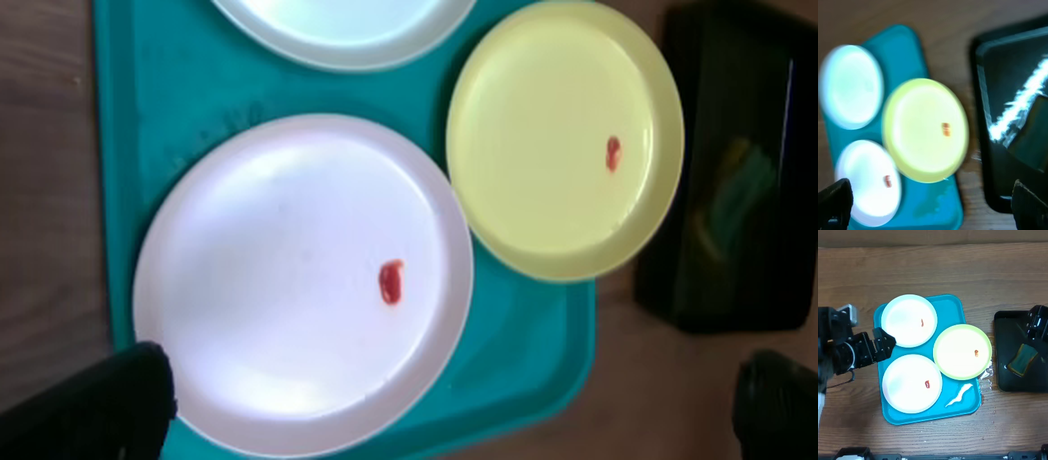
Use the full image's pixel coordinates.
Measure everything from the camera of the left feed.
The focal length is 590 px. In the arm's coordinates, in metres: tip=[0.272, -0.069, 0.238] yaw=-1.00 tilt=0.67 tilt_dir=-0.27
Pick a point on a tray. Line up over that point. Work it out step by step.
Tray: pixel (128, 56)
Where the gripper would land: (216, 221)
Error right in the picture ≈ -0.039 m
Error up in the picture ≈ 0.081 m
Picture right, in the arm's axes = (cos(yaw), sin(yaw)) = (cos(-1.00), sin(-1.00)) = (0.540, -0.841)
Picture up, in the arm's axes = (-sin(yaw), cos(yaw)) = (0.841, 0.540)
Move = error right * picture right + error up * picture up = -0.039 * (0.540, -0.841) + 0.081 * (0.841, 0.540) = (0.047, 0.077) m
Target = tip + move = (0.272, -0.069) + (0.047, 0.077) = (0.319, 0.008) m
Distance to move = sqrt(0.047^2 + 0.077^2) = 0.090 m
Lined up before moving (within 0.02 m)? 0.090 >= 0.02, so no
